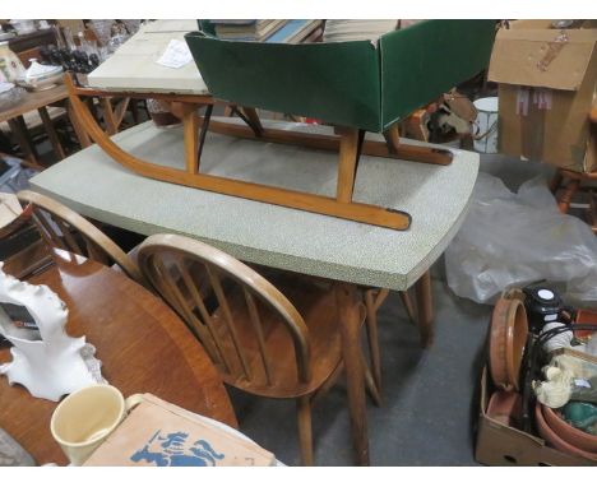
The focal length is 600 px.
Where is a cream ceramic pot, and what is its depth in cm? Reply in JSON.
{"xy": [88, 420], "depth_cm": 80.6}
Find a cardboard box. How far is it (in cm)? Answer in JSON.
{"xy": [176, 440], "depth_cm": 74.3}
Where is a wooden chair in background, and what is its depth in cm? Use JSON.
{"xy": [251, 324], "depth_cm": 137.1}
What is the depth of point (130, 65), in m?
1.432
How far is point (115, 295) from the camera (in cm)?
114.3
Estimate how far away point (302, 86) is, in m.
1.072
